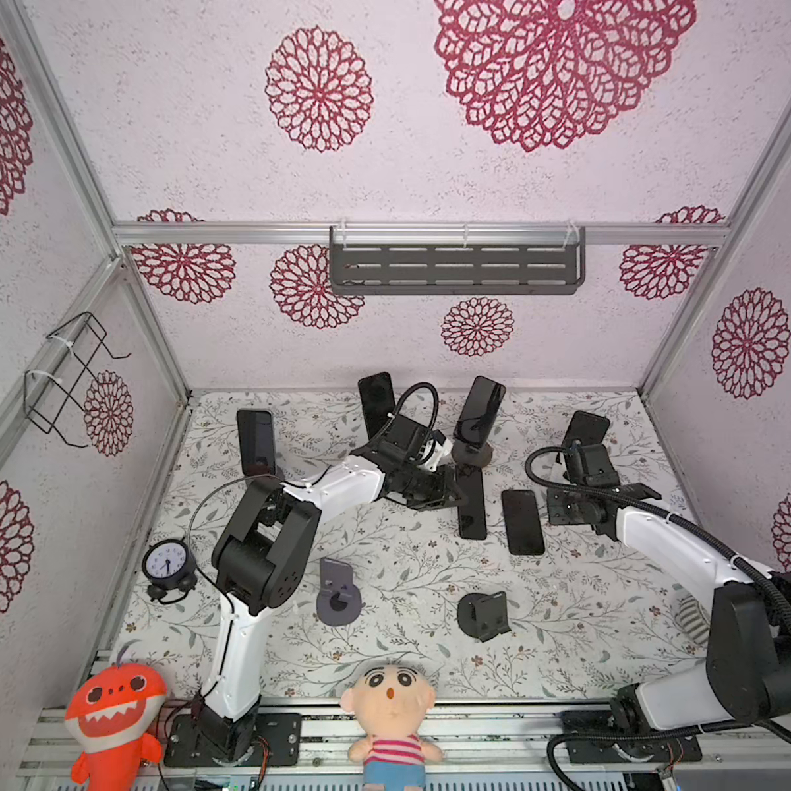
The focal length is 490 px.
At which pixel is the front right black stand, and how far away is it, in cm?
(478, 608), 80.3 cm
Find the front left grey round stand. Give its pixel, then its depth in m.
(339, 601), 0.846 m
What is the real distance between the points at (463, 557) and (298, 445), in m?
0.453
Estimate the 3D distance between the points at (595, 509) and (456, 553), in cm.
36.1
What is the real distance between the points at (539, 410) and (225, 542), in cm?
86.7
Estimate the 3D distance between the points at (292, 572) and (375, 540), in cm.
43.2
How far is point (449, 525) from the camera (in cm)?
100.4
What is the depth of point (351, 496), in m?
0.665
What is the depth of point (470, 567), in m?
0.942
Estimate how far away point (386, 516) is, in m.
1.015
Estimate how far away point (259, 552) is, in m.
0.557
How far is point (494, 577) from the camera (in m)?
0.931
